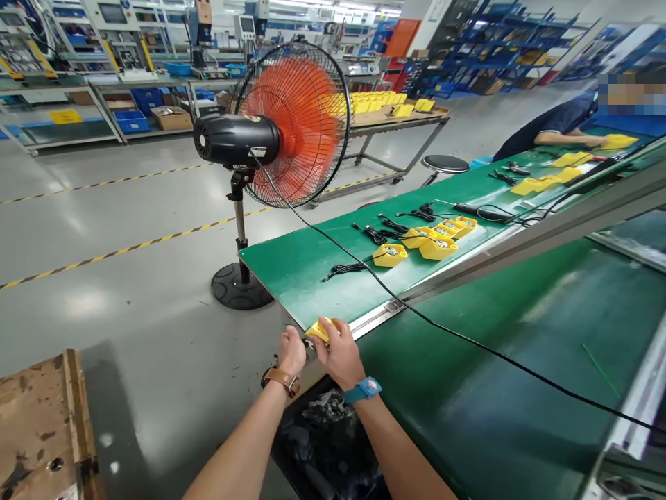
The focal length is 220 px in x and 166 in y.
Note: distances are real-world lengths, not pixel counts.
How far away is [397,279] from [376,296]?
0.425 feet

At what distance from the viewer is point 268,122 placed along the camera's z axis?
0.51 meters

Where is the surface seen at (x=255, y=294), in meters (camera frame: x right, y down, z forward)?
(-0.467, 0.361, 1.249)

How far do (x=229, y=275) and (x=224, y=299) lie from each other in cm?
21.2

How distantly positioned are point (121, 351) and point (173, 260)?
78.3 centimetres

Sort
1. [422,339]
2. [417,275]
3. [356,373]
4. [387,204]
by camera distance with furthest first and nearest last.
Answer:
[387,204] → [417,275] → [422,339] → [356,373]

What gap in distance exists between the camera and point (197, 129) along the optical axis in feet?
1.50

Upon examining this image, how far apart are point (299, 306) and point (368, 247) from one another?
0.35 meters

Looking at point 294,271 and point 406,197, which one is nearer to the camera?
point 294,271

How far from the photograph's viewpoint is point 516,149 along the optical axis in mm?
2146

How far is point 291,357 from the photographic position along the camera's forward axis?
0.40m

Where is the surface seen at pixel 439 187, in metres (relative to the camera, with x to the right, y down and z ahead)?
(0.480, -0.395, 1.231)

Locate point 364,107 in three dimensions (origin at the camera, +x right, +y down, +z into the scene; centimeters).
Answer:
(20.5, -139.9, 175.8)

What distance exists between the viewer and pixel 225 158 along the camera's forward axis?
49.4cm

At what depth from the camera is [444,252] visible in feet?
2.56

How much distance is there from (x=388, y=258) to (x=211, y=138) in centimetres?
60.5

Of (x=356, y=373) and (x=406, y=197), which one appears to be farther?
(x=406, y=197)

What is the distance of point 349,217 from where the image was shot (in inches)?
33.93

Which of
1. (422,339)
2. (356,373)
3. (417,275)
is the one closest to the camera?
(356,373)

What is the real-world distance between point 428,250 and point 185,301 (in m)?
1.31

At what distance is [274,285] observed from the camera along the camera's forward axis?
0.58 m

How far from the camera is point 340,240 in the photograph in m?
0.76
